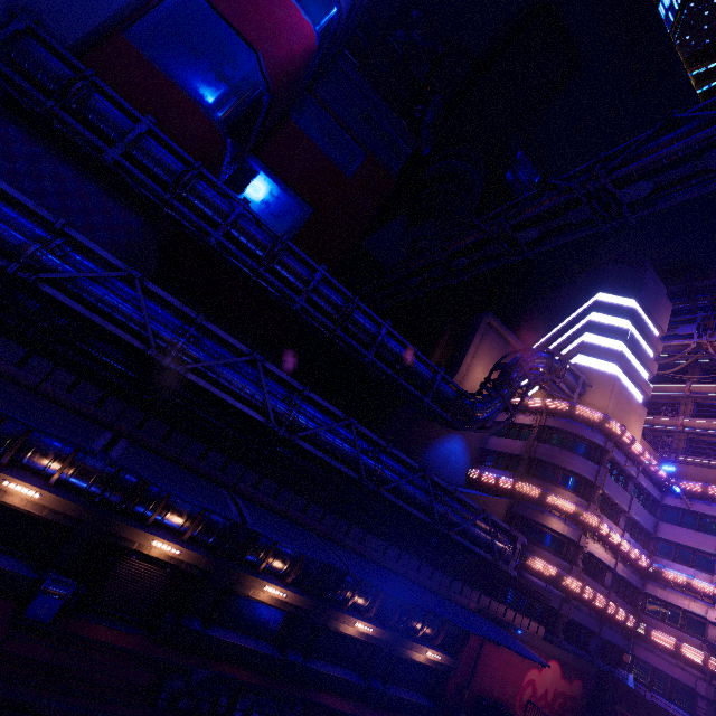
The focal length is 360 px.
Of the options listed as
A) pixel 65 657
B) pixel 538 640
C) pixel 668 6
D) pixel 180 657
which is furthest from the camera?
pixel 668 6

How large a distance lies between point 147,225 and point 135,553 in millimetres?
14332

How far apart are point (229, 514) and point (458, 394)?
56.8ft

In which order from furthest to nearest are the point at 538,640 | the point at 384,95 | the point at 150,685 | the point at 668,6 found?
the point at 668,6 → the point at 384,95 → the point at 538,640 → the point at 150,685

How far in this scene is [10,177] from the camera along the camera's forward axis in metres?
14.6

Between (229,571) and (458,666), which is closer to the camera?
(229,571)

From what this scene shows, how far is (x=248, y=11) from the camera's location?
2073 centimetres

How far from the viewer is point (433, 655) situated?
745 inches

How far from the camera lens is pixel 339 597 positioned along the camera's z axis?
17250mm

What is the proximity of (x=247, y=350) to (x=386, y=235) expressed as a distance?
35.4 m

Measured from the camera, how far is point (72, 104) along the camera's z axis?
1504 centimetres

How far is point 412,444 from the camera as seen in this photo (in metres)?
30.5

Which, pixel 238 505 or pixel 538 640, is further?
pixel 538 640

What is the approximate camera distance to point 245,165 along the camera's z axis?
28.2 metres

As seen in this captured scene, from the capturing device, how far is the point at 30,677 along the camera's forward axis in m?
9.27

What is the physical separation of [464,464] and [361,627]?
1910 centimetres

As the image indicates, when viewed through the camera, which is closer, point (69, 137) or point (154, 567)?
point (154, 567)

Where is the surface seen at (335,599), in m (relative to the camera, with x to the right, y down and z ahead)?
(-1.15, 12.09, 17.95)

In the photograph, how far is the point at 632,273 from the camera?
35.7 meters

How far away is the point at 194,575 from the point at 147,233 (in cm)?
1554

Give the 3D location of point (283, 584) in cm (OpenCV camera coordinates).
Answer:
(-332, 1010, 1595)

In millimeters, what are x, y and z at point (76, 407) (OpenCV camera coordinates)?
(-9806, 1735, 12477)

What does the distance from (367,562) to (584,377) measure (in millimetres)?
25466
